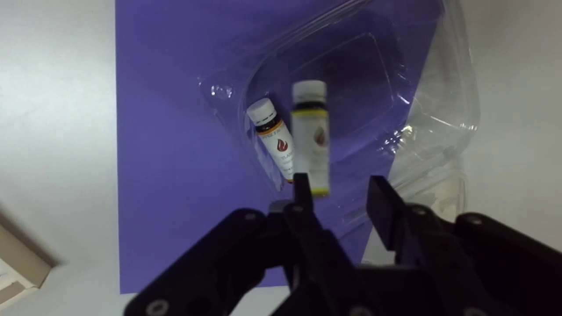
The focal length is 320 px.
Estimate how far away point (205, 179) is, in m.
0.29
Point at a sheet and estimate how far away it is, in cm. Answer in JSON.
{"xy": [175, 175], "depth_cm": 28.6}
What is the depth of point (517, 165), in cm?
38.2
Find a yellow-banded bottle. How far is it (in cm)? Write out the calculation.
Position in the image: (310, 145)
Endpoints: (293, 138), (329, 138)
Span in the image = 329 - 293 = 36 px
Actual span: about 2.7 cm
Distance from the camera = focal length * actual span / span in the image = 320 * 2.7 / 36 = 24.0 cm
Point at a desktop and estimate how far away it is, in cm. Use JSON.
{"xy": [57, 110], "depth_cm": 24.4}
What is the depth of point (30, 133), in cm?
24.6
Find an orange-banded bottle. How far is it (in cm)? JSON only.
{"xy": [277, 147], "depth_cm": 25.7}
